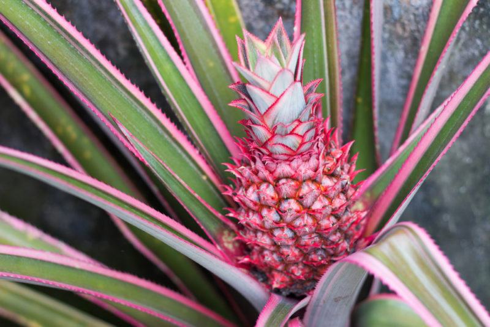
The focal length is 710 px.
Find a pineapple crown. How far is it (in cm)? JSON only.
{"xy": [277, 94], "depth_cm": 48.9}
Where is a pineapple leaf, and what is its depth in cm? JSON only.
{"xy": [187, 196], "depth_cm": 52.4}
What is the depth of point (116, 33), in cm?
68.7
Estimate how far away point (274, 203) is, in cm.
51.3
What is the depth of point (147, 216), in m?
0.486
